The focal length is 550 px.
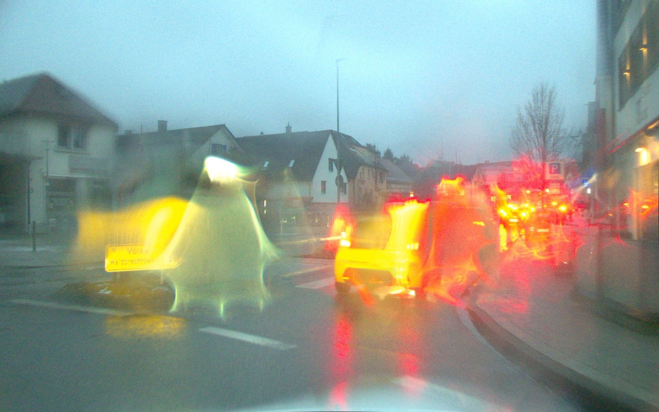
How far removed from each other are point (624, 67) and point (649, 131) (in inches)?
231

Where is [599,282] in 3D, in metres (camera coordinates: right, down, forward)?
(3.87, 1.11, 8.12)

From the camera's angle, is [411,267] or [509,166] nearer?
[411,267]

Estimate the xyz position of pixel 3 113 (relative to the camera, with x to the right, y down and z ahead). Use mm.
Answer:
(-18988, -4866, 31720)

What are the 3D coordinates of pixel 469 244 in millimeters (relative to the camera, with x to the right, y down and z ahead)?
(5074, 1505, 20991)

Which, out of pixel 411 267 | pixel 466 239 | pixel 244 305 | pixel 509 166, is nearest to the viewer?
pixel 244 305

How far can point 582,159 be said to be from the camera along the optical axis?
80.9ft

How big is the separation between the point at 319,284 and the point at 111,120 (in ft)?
91.2

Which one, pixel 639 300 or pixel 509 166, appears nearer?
pixel 639 300

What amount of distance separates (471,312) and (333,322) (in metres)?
2.46

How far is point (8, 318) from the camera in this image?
7671 millimetres

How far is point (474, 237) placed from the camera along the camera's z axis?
20905 millimetres

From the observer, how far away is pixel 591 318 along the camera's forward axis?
751cm

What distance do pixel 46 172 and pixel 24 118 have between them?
2965 millimetres

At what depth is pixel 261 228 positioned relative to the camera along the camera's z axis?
30642 mm

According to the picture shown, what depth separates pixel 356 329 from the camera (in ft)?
31.3

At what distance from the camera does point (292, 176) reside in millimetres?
58945

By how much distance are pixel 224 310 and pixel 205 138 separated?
3744cm

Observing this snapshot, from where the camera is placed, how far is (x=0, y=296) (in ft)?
30.9

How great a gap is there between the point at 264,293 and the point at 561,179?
18819mm

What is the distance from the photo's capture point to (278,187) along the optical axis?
59694 millimetres

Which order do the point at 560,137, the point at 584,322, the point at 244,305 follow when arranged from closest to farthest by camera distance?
the point at 584,322 → the point at 244,305 → the point at 560,137
